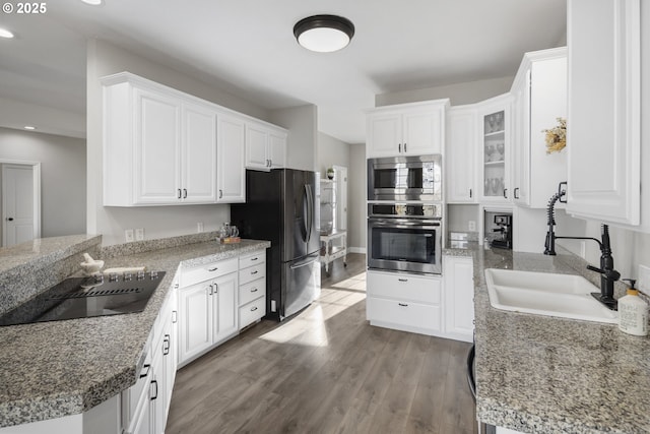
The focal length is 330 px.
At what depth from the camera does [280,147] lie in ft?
14.8

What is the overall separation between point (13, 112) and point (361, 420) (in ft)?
18.6

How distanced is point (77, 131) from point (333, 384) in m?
5.41

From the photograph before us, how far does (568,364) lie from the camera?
932 millimetres

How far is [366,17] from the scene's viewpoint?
239 cm

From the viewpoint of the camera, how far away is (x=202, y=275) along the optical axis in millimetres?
2783

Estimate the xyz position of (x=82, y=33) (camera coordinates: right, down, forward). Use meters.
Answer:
(-1.92, -1.45, 2.59)

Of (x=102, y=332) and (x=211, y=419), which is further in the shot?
(x=211, y=419)

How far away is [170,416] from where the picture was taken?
2.09m

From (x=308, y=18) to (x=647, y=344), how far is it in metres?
2.57

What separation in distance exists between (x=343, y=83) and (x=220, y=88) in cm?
147

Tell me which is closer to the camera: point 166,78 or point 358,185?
point 166,78

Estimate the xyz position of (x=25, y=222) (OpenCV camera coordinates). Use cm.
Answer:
(-512, 9, 561)

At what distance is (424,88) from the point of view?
3889mm

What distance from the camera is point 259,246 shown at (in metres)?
3.51

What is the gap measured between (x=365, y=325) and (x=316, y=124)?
2754 mm

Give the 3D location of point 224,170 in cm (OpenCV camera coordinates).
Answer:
(-108, -50, 352)

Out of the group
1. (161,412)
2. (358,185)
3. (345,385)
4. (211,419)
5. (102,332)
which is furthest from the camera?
(358,185)

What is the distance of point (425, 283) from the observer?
10.9ft

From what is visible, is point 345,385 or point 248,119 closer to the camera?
point 345,385

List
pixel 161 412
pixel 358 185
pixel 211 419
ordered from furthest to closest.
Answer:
pixel 358 185, pixel 211 419, pixel 161 412

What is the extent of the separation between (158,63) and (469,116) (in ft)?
10.3

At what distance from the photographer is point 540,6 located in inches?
89.4
